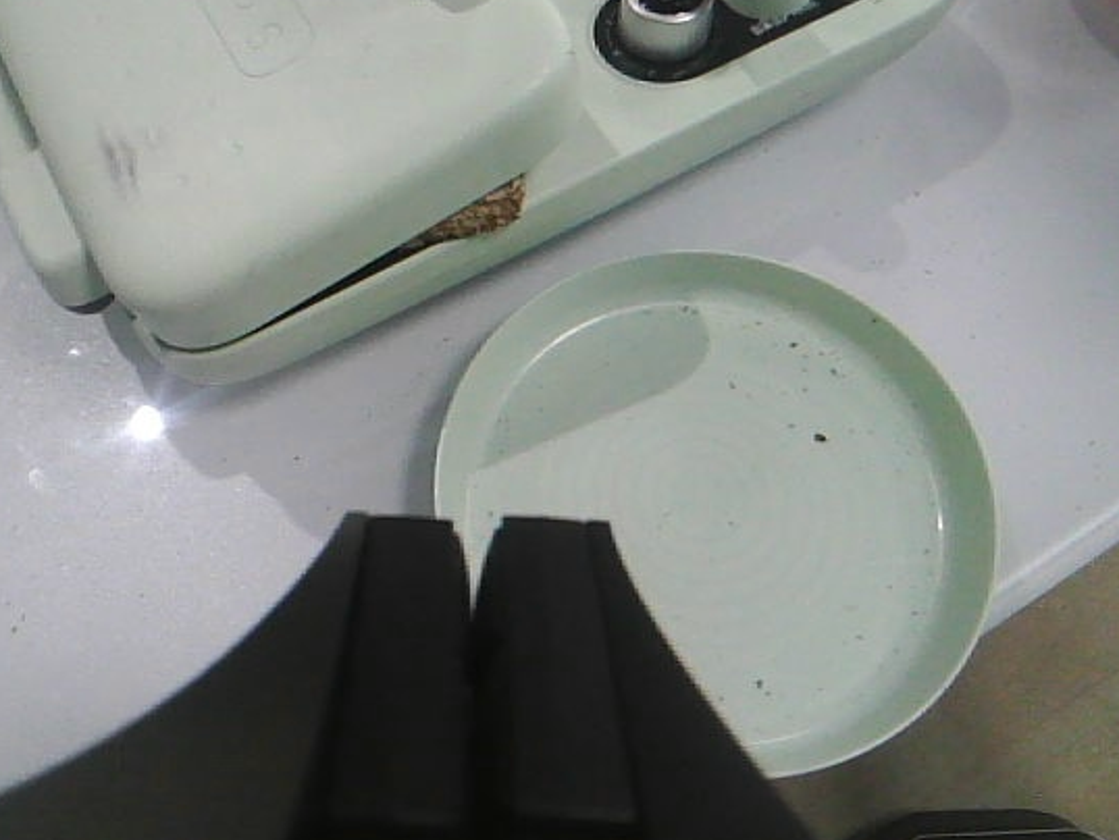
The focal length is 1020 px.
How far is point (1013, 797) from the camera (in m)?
1.039
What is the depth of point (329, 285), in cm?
33.7
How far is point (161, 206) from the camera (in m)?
0.310
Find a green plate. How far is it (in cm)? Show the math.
Position in the image: (778, 458)
Opposite edges: (506, 323), (970, 646)
Size in pixels = √((970 − 506)² + (646 − 323)²) = 565 px
True size ≈ 18.4 cm
Distance from the camera = focal length × true size ÷ size in pixels = 1020 × 18.4 ÷ 565 = 33.2 cm
